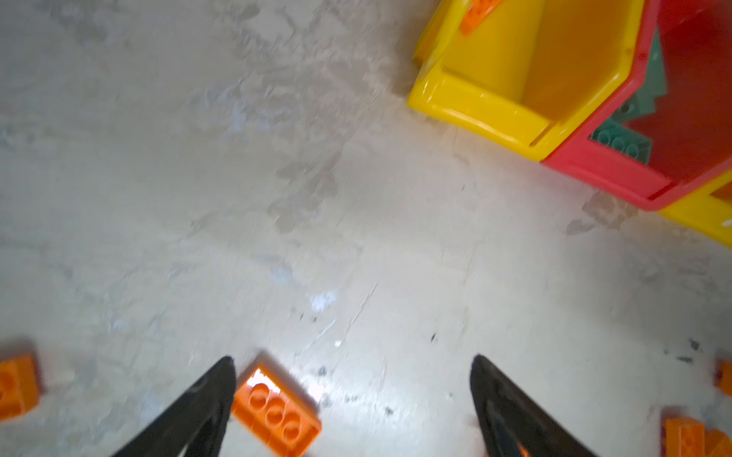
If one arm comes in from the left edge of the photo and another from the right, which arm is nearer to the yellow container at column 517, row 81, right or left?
Right
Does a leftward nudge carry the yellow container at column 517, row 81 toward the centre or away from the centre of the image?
Toward the centre
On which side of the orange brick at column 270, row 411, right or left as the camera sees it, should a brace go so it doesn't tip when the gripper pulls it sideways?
Right
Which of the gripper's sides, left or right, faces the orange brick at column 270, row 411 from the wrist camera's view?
Left
